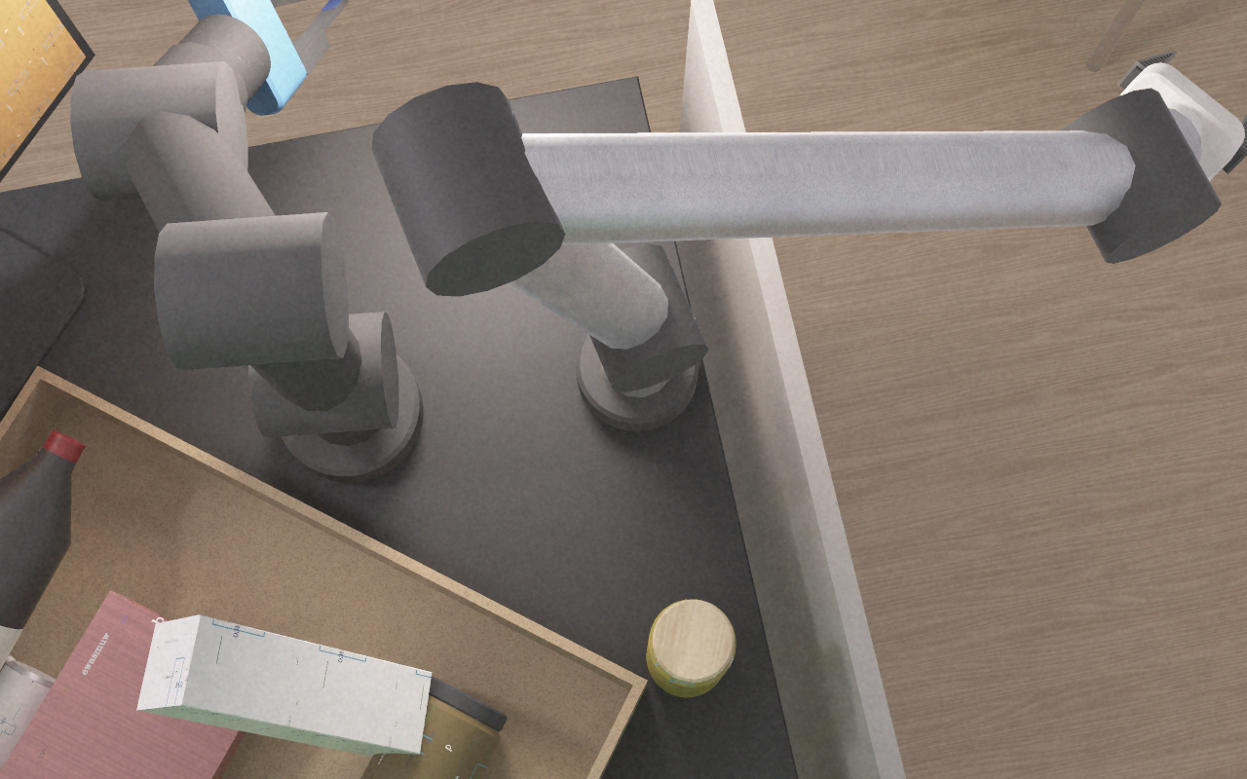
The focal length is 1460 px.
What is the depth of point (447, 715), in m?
1.181
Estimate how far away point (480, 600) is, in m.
1.223
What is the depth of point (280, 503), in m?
1.259
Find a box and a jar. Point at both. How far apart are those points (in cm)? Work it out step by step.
Box: at (283, 687), depth ≈ 109.8 cm
Jar: at (690, 648), depth ≈ 115.0 cm
Offset across the image ≈ 31.0 cm
Depth offset = 115.0 - 109.8 = 5.2 cm
Total distance = √(offset across the image² + depth offset²) = √(31.0² + 5.2²) = 31.4 cm
